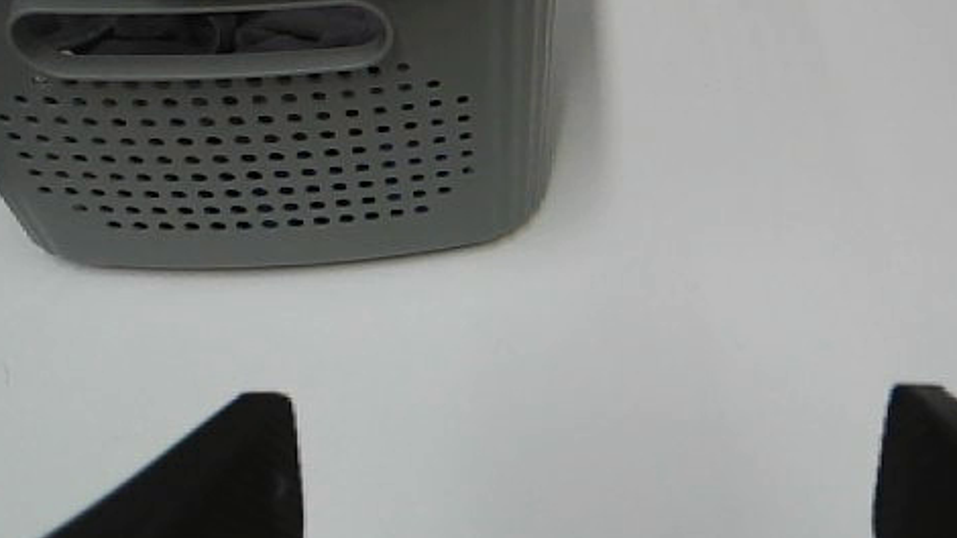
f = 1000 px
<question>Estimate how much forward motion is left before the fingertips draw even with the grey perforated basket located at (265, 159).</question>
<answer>Roughly 26.5 centimeters.</answer>
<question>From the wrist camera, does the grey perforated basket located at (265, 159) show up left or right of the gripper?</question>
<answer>Left.</answer>
